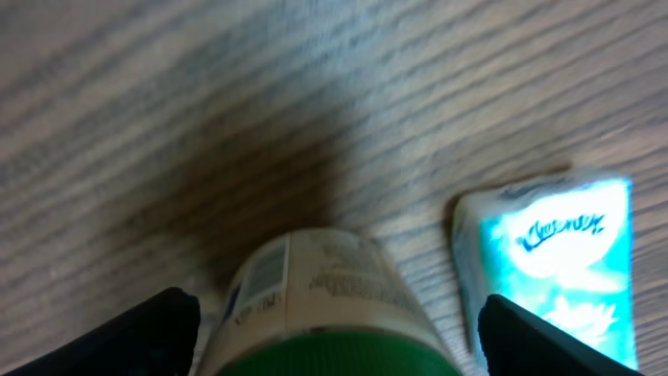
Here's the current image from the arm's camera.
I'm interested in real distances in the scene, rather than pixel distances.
**Please compute the straight-line distance between the point at (610, 319) and the point at (22, 186).**
20.0 cm.

**Not the pixel distance, the real one: how far is the point at (102, 226) from the point at (497, 81)?**
14.8 cm.

**If I'm looking through this camera, how far away is the point at (401, 182)?**
12.5 cm.

